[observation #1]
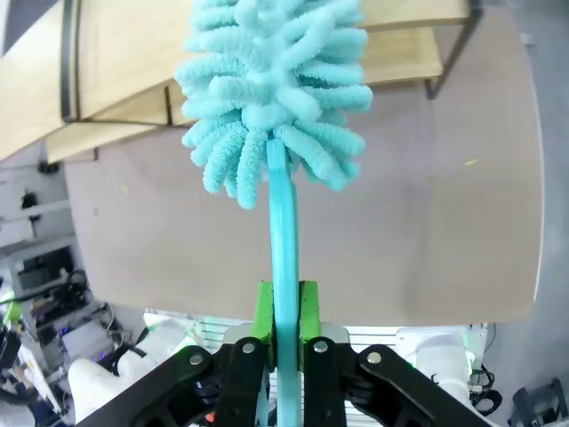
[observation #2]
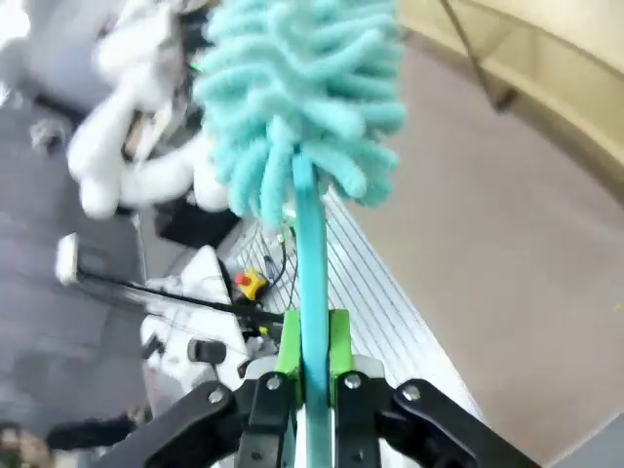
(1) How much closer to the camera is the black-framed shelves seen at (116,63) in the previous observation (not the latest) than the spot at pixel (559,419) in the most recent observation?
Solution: 0.158 m.
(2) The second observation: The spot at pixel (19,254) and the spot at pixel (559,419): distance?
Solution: 4.018 m.
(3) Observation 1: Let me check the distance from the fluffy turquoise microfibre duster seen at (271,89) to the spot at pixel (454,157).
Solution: 0.487 m.
